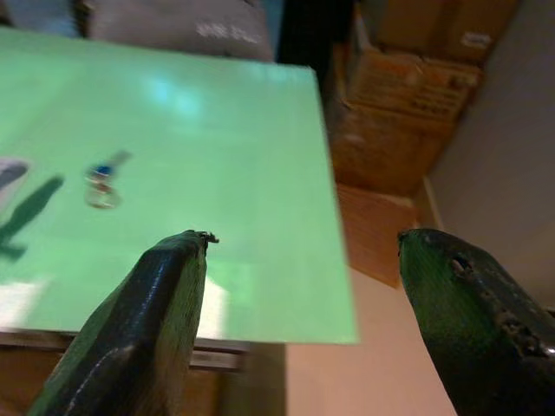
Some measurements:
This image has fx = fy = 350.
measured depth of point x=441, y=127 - 37 inches.
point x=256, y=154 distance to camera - 16 inches.
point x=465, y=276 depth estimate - 3 inches.
